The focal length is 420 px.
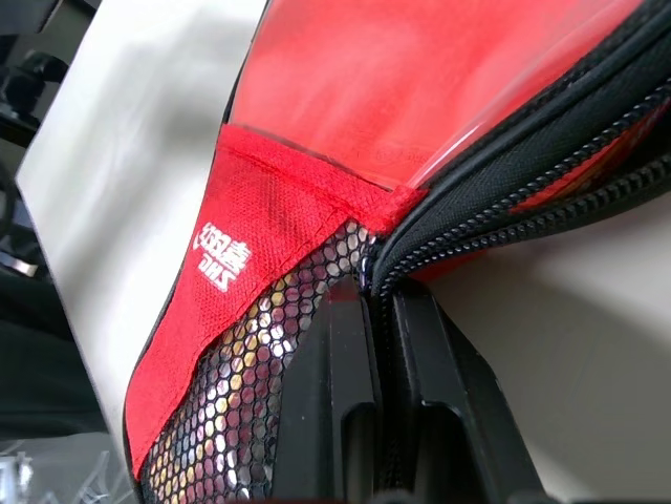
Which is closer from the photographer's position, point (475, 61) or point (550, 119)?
point (550, 119)

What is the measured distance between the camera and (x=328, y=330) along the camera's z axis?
0.072 meters

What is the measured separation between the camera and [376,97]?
4.24 inches

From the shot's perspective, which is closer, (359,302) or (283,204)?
(359,302)

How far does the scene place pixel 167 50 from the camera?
0.303m

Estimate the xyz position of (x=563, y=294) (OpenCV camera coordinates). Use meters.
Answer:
(0.053, 0.010, 0.093)

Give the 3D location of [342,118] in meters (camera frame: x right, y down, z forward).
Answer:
(0.003, -0.037, 0.114)

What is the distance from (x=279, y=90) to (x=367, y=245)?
0.234 feet

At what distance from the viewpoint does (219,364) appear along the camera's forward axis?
10.9 cm

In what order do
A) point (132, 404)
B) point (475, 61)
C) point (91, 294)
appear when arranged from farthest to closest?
point (91, 294), point (132, 404), point (475, 61)

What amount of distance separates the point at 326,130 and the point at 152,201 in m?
0.169

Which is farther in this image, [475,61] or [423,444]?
[475,61]

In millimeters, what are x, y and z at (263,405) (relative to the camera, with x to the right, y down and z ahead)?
(-16, 36, 97)

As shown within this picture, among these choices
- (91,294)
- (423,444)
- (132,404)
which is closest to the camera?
(423,444)

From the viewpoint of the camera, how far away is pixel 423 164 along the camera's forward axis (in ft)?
0.298

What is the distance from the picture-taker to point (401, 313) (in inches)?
2.89

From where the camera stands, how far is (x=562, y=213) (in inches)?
2.66

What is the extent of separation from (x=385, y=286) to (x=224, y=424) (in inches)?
2.16

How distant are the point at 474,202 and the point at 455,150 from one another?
1.7 cm

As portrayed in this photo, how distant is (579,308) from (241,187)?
0.095 metres

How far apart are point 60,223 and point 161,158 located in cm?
14.7

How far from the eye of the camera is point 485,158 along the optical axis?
0.068m

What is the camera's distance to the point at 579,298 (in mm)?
91
